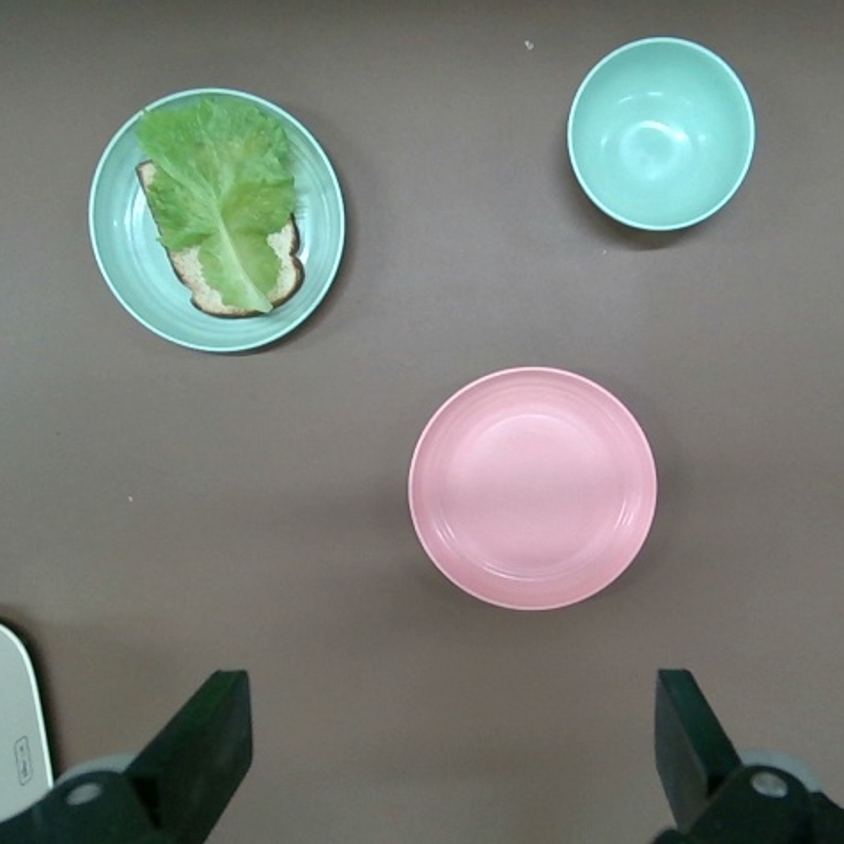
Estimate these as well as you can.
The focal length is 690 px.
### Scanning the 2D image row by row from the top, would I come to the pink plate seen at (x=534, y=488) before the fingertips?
Yes.

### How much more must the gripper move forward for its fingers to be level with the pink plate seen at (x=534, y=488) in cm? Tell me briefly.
Something like 40.4 cm.

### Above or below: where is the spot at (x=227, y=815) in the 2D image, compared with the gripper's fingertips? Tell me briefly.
In the 2D image, the spot at (x=227, y=815) is below the gripper's fingertips.

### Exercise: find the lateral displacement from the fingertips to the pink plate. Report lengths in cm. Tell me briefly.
Roughly 3.9 cm right for the pink plate.

